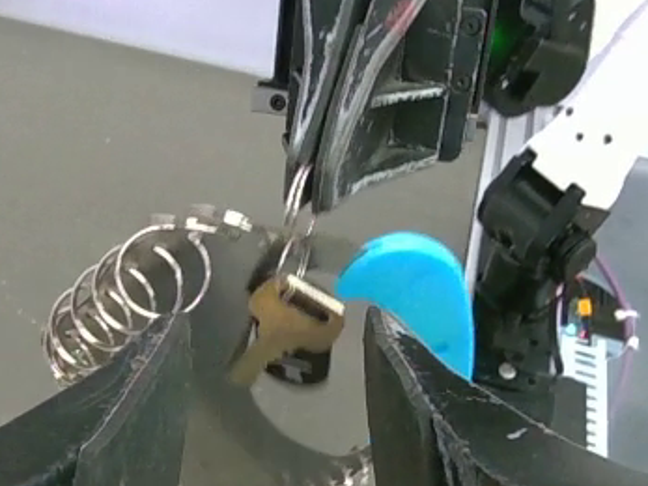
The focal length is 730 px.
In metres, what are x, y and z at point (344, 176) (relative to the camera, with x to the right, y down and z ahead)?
(0.005, -0.017, 0.186)

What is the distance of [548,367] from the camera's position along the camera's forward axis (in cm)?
61.4

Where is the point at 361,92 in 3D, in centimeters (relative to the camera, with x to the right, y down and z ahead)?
(0.9, -3.8, 18.7)

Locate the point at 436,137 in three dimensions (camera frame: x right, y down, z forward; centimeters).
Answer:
(3.6, -3.4, 24.0)

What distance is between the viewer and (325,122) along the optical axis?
18.6 centimetres

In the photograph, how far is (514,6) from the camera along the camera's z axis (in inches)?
13.27

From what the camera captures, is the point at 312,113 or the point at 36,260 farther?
the point at 36,260

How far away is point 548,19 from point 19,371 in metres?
0.456

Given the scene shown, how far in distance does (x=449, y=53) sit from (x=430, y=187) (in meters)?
0.536

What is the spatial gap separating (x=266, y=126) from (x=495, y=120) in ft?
0.874

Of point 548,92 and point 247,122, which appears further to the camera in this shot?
point 247,122

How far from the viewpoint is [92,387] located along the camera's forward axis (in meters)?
0.100

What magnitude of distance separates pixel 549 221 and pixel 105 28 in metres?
0.654

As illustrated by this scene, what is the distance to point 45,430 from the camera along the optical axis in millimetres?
84

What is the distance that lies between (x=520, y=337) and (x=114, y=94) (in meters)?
0.506

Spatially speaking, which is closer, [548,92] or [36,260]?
[548,92]

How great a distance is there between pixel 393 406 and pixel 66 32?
0.885 m

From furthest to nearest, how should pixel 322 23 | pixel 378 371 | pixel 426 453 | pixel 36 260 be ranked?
pixel 36 260
pixel 322 23
pixel 378 371
pixel 426 453

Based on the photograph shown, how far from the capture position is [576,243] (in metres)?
0.551

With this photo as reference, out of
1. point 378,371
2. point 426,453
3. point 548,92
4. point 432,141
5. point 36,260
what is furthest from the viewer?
point 36,260

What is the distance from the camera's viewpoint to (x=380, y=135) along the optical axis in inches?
8.64

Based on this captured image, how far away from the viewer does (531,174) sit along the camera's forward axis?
0.554 metres

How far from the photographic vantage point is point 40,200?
27.02 inches
